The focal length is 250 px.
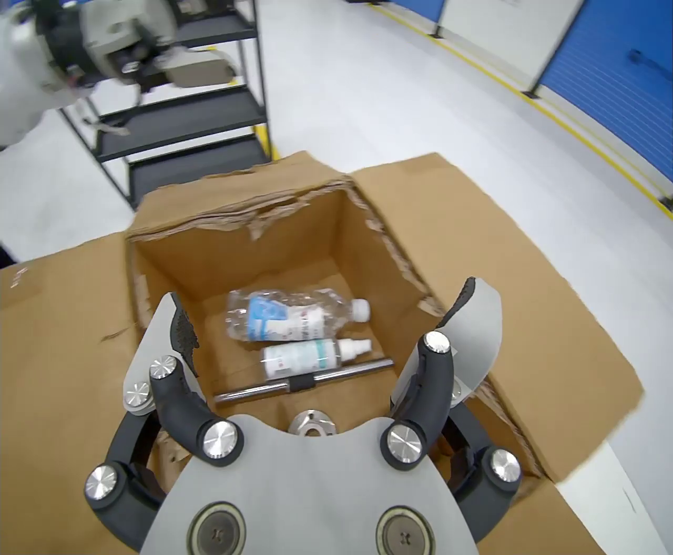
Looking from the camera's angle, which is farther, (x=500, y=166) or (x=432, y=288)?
(x=500, y=166)

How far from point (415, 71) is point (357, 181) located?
2770 mm

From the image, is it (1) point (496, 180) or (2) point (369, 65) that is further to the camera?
(2) point (369, 65)

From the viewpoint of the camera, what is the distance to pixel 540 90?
1984mm

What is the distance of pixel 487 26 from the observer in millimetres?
2189

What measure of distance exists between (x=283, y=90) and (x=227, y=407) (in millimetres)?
2385

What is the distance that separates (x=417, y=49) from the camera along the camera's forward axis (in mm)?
2474

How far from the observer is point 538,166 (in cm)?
155.7

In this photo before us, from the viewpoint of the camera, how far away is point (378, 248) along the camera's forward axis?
0.899 ft

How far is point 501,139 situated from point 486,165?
0.379 metres

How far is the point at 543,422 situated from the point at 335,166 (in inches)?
62.95

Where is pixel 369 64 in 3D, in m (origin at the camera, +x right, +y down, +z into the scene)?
(0.516, -2.001, 2.290)

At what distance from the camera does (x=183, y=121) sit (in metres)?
1.192

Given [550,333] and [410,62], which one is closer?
[550,333]

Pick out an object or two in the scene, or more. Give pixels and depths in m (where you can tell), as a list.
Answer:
- white spray bottle (310, 355): 0.300 m
- crushed clear water bottle (288, 315)
- metal flange (314, 422)
- metal rod (305, 381): 0.300 m
- black shelf rack (183, 114): 1.216 m

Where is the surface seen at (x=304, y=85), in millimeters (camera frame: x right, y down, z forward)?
(-98, -1576, 2056)

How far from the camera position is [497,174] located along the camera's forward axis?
1521mm

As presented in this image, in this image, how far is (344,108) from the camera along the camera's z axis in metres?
1.918
